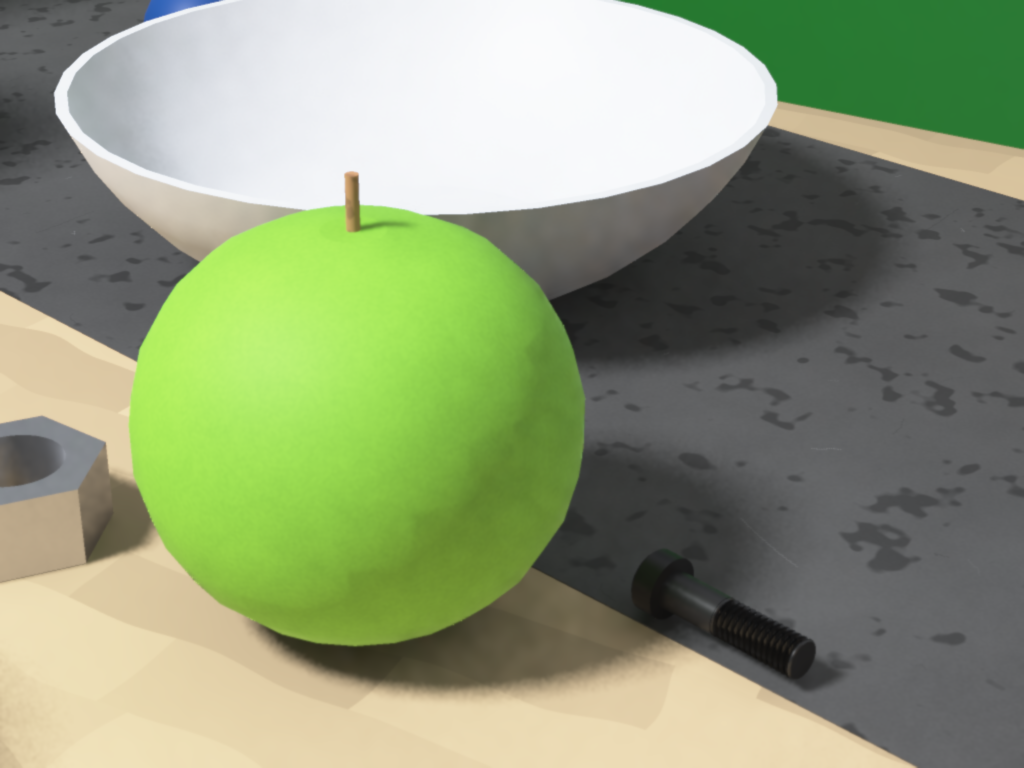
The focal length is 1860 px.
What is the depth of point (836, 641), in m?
0.340
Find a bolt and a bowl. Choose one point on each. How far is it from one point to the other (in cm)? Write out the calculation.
Bolt: at (718, 614), depth ≈ 33.3 cm
Bowl: at (424, 121), depth ≈ 54.4 cm
Difference in the image plane ≈ 13.4 cm
Depth difference = 54.4 − 33.3 = 21.1 cm
Straight-line distance = √(difference in the image plane² + depth difference²) = √(13.4² + 21.1²) = 25.0 cm
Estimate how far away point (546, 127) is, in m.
0.537
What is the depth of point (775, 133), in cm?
58.1
